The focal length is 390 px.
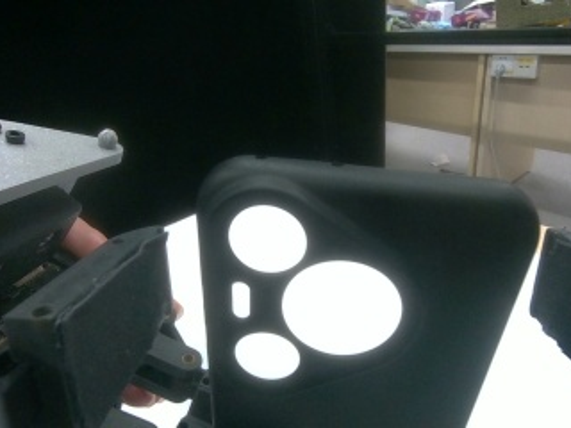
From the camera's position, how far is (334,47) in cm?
144.2

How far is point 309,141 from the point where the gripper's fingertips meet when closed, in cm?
156.6

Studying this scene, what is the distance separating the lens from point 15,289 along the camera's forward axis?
0.437 feet

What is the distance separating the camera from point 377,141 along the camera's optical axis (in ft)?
4.86

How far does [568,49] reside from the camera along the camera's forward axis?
1243 mm

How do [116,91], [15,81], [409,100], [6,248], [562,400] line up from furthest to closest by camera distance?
[409,100] > [116,91] > [15,81] > [562,400] > [6,248]

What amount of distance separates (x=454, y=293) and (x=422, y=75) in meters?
1.84

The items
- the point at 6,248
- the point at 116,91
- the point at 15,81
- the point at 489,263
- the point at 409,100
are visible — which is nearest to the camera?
the point at 489,263

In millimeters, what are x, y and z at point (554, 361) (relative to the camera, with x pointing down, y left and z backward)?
(105, -191, -260)

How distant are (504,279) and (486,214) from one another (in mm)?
16

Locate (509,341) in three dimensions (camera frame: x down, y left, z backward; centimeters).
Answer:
(9.6, -16.9, -27.9)

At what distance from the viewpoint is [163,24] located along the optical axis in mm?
1172

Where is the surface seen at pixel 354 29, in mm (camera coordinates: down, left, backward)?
(-656, -245, -1359)

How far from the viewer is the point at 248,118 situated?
1463 millimetres

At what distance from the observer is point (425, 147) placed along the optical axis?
2355 mm

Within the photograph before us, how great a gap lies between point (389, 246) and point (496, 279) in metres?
0.02

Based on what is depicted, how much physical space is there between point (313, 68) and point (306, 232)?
151.0 cm

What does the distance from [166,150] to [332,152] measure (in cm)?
67.2

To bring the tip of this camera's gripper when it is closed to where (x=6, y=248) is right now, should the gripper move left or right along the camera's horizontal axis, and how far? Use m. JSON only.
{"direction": "left", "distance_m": 0.095}

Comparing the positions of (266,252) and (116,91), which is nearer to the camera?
(266,252)

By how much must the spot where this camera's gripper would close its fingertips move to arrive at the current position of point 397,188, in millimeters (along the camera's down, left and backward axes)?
(-12, -4, 39)

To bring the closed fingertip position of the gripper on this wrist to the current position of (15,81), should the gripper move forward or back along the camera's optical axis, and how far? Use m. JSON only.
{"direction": "forward", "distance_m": 0.869}

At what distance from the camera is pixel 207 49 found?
1281 mm

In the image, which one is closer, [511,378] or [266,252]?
[266,252]

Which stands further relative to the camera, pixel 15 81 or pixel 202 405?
pixel 15 81

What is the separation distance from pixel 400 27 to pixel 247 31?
85.3 cm

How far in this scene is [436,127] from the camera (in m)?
1.76
